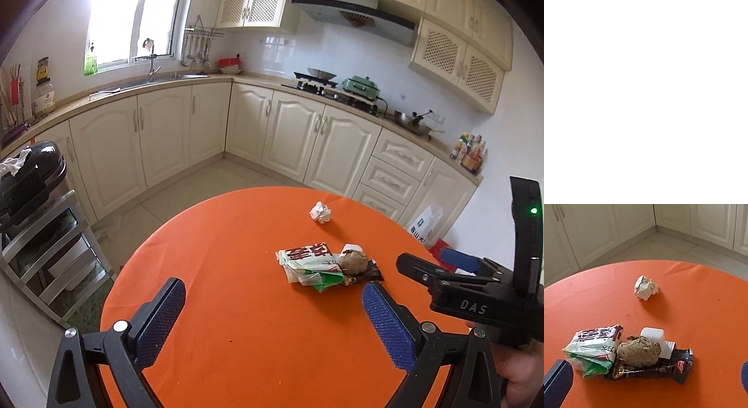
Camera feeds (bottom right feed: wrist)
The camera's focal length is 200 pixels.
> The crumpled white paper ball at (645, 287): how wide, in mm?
33 millimetres
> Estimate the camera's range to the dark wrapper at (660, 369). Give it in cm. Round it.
21 centimetres
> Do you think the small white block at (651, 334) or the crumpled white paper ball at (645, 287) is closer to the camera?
the small white block
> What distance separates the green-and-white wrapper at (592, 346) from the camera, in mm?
220 millimetres
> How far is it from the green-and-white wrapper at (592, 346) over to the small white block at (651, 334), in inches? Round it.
3 inches
